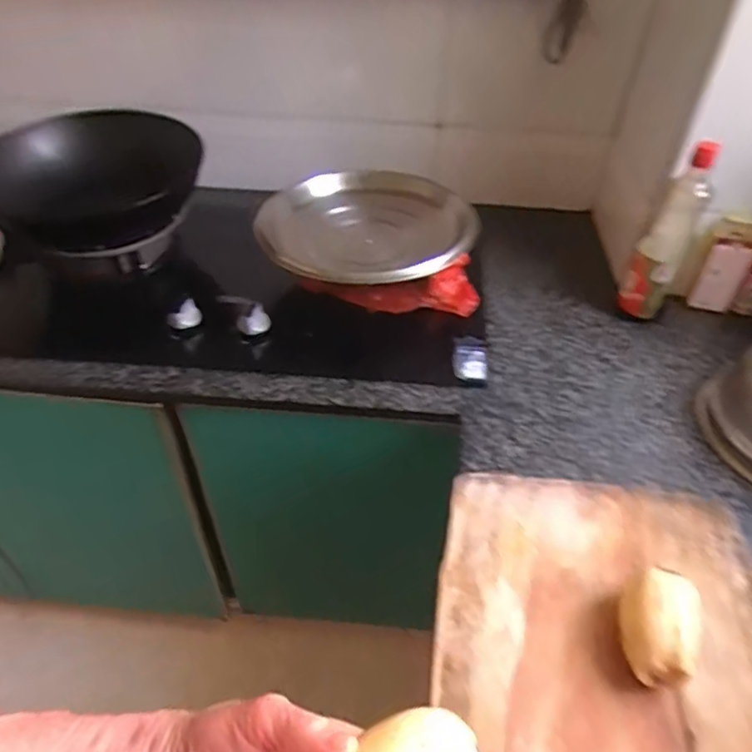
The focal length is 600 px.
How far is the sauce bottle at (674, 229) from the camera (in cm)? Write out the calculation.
Opposite edges: (714, 141), (629, 315)
True size ≈ 25.9 cm
Size in the image = √((714 − 629)² + (315 − 141)²) = 194 px
Depth = focal length × true size ÷ size in the image = 600 × 25.9 ÷ 194 = 80.1 cm
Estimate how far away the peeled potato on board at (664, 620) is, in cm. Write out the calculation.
Opposite edges: (654, 566), (654, 688)
True size ≈ 9.6 cm
Size in the image = 688 − 566 = 122 px
Depth = focal length × true size ÷ size in the image = 600 × 9.6 ÷ 122 = 47.2 cm
